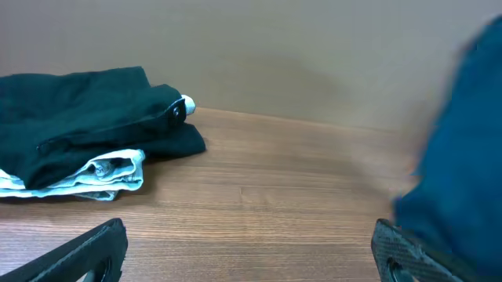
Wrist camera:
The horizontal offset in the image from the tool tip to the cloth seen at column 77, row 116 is 8.8 inches to the left.
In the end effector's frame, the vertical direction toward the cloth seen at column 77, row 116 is down.
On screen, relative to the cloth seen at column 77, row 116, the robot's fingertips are lower.
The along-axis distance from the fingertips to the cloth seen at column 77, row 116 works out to 9.2 inches.
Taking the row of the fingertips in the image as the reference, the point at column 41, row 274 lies below it.
